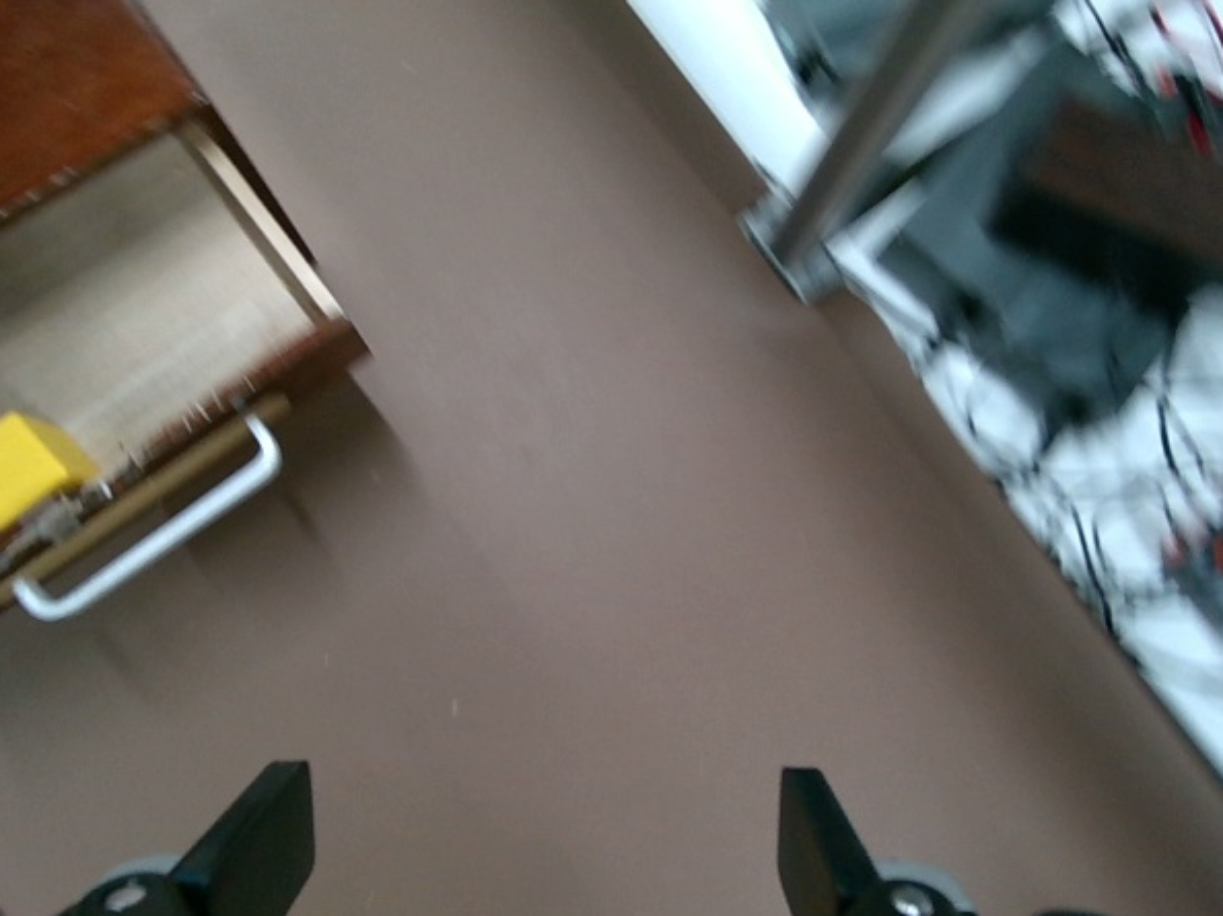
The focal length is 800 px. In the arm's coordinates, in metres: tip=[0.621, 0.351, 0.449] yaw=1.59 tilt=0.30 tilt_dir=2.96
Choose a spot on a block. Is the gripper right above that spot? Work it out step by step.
Block: at (15, 466)
Spot straight below the gripper: (553, 679)
Error right in the picture ≈ -0.296 m
Error up in the picture ≈ 0.130 m
Picture right, in the arm's axes = (cos(yaw), sin(yaw)) = (cos(1.59), sin(1.59)) = (-0.019, 1.000)
Picture up, in the arm's axes = (-sin(yaw), cos(yaw)) = (-1.000, -0.019)
Move = error right × picture right + error up × picture up = -0.296 × (-0.019, 1.000) + 0.130 × (-1.000, -0.019) = (-0.124, -0.298) m
Goal = tip + move = (0.621, 0.351) + (-0.124, -0.298) = (0.497, 0.053) m
Length of the move = √((-0.124)² + (-0.298)²) = 0.323 m
Lined up (within 0.02 m)? 0.323 ≥ 0.02, so no
